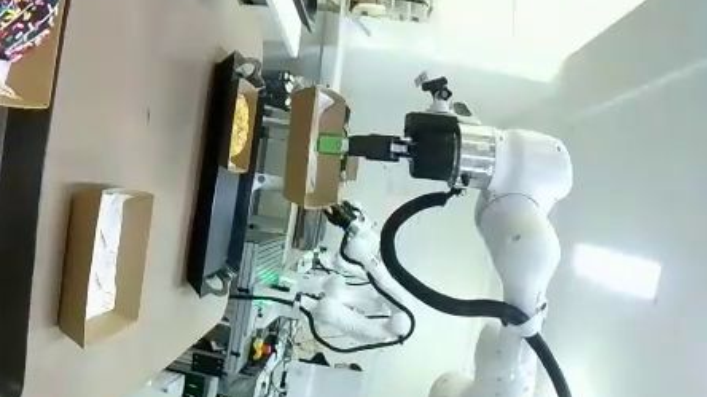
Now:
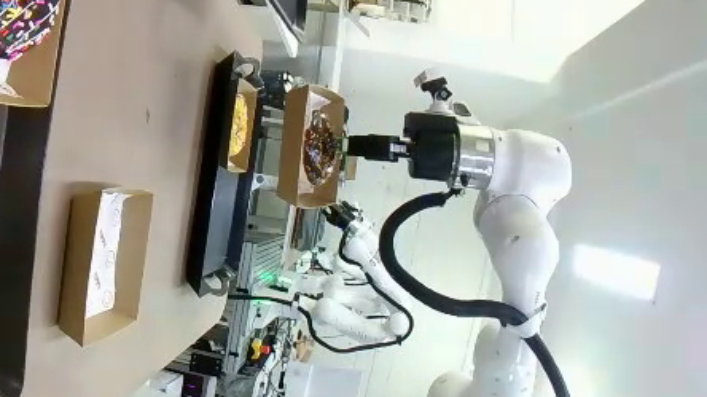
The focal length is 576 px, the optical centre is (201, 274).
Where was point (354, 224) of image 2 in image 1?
[355, 223]
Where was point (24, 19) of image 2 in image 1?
[23, 21]
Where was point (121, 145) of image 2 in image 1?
[122, 146]
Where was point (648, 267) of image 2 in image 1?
[650, 266]
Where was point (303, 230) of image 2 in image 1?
[304, 230]
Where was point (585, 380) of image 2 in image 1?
[585, 380]
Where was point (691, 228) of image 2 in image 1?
[693, 227]
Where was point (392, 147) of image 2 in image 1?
[393, 147]
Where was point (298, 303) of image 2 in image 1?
[300, 303]
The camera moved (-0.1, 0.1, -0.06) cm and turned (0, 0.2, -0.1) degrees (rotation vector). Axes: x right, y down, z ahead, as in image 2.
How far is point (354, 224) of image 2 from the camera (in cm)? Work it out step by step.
In image 1: (355, 223)
Lens distortion: small
Corrected for the turn = (355, 223) rotated by (0, -0.2, 0.1) degrees = (353, 223)
Parallax in x = 353 - 354 = -1 px, too small to triangulate
Depth by eye ≈ 279.4 cm
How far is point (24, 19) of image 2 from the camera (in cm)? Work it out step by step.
In image 1: (23, 21)
Lens distortion: too large to triangulate
Depth by eye ≈ 30.3 cm
